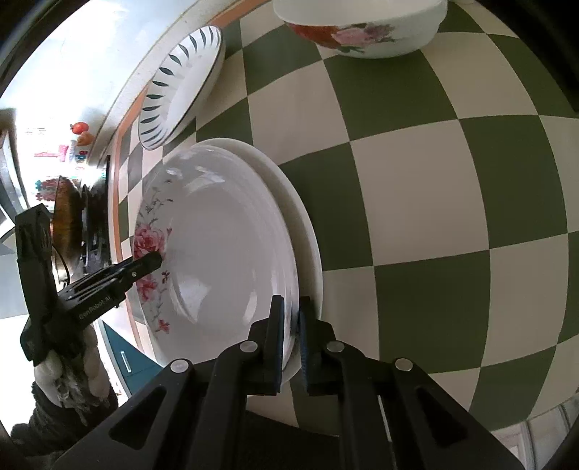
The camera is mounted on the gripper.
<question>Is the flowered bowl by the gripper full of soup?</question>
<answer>No, the flowered bowl is empty.</answer>
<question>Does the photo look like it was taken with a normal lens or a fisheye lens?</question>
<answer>A fisheye lens</answer>
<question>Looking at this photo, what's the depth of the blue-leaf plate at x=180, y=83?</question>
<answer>Around 229 millimeters</answer>
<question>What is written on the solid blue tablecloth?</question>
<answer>The table surface isn't solid blue; it has a green and beige checkered pattern.</answer>
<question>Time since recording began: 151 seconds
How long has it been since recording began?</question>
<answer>151 seconds</answer>
